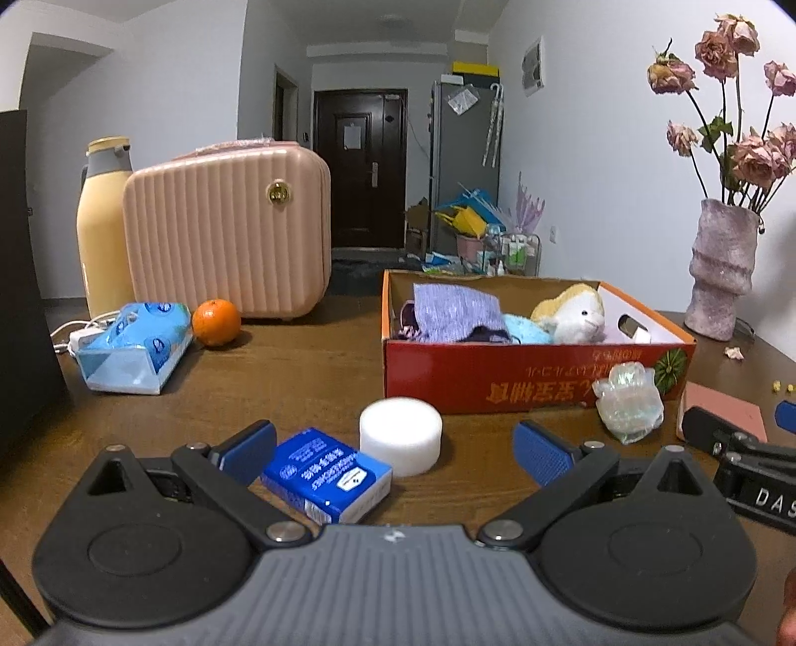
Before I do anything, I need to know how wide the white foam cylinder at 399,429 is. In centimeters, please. Around 5.6 centimeters.
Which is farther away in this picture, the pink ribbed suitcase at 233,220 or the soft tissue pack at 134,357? The pink ribbed suitcase.
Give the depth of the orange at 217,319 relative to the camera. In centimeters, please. Around 41.1 centimeters.
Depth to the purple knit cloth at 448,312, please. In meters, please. Around 0.328 meters.
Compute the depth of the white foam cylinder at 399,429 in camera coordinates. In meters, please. Around 0.252 meters.
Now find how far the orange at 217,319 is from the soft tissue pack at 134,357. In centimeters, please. Around 12.5 centimeters.
